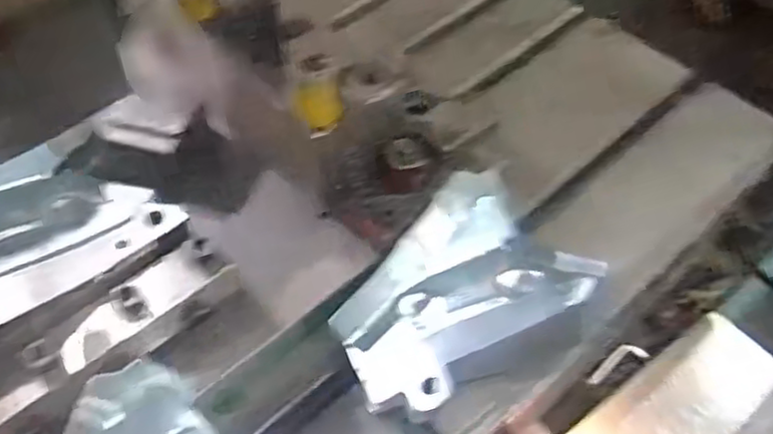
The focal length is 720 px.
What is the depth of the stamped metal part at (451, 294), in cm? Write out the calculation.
Opposite edges: (523, 233), (371, 413)
Real span ~ 20.8 cm
Apparent span = sqrt((523 - 371)**2 + (413 - 233)**2) = 236 px
Depth = focal length * real span / apparent span = 720 * 20.8 / 236 = 63.5 cm
